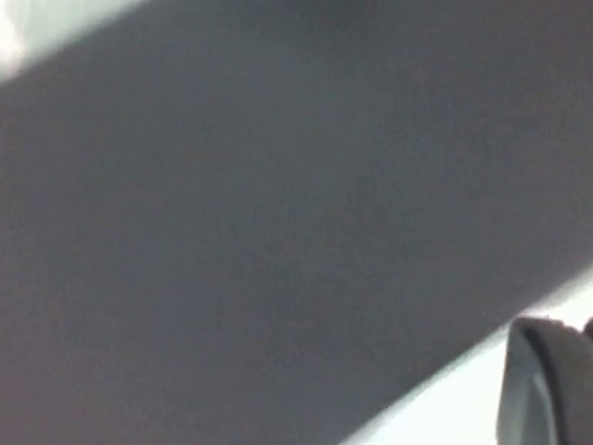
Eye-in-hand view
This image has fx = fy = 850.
the surface at (x=486, y=404) to the surface at (x=540, y=335) dist - 0.051 metres.
straight-line distance the surface at (x=438, y=421) to the surface at (x=525, y=359) - 0.054 metres.
estimated depth of the surface at (x=486, y=431) - 0.153 metres.
est. distance the surface at (x=573, y=397) to the surface at (x=486, y=431) - 0.066 metres.
range to the surface at (x=438, y=421) - 0.153 metres.
the surface at (x=573, y=397) or the surface at (x=528, y=324) farther away - The surface at (x=528, y=324).
